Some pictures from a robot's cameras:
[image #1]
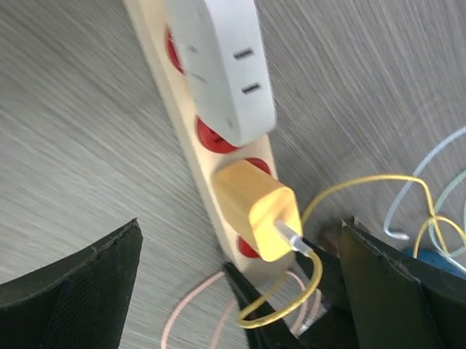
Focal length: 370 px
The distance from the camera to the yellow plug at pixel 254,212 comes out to 0.177 meters.
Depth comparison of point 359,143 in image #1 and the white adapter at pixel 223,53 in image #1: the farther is point 359,143 in image #1.
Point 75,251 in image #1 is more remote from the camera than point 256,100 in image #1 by 0.097 meters.
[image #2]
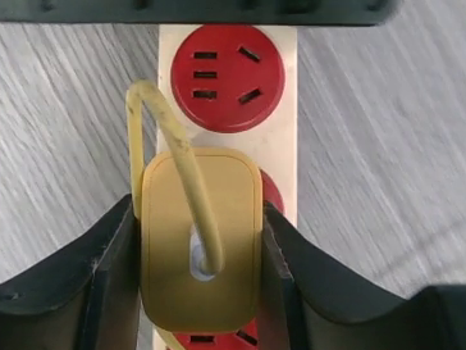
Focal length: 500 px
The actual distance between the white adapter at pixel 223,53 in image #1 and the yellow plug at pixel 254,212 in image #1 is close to 0.080 meters.
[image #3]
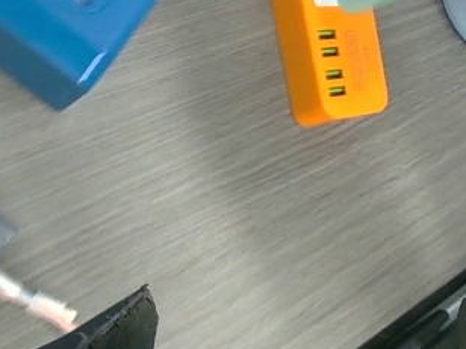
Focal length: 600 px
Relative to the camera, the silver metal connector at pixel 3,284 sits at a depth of 0.264 meters.
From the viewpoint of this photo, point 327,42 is 0.332 meters away.
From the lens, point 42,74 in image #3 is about 0.258 meters away.
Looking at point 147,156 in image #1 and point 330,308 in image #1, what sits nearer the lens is point 147,156 in image #1.
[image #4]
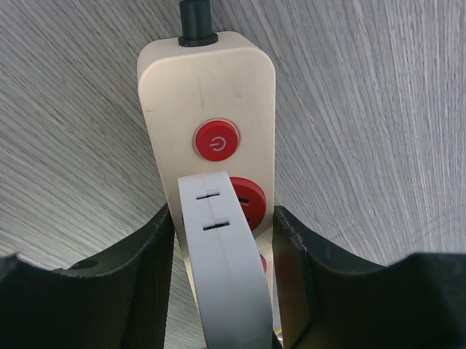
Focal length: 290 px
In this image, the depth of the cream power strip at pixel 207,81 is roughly 0.093 meters.
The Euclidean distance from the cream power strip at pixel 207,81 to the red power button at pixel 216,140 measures 0.021 meters.
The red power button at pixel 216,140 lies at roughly 0.103 meters from the camera.
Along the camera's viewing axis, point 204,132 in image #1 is 0.194 meters out.
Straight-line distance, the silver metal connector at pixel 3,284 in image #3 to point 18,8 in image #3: 0.112 meters.
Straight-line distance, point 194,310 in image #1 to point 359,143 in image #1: 0.194 meters.
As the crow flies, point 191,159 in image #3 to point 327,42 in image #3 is 0.098 meters.
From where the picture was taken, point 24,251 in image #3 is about 0.285 meters away.
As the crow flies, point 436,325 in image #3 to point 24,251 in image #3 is 0.268 meters.
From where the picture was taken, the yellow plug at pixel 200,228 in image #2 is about 0.123 meters away.
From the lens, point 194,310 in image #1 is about 0.306 meters away.
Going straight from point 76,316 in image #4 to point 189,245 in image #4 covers 0.039 meters.
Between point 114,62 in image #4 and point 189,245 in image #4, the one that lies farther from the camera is point 114,62 in image #4.
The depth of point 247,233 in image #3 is 0.336 meters.
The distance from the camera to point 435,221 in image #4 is 0.246 meters.
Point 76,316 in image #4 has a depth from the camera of 0.048 meters.
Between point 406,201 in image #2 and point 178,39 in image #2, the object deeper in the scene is point 406,201 in image #2.
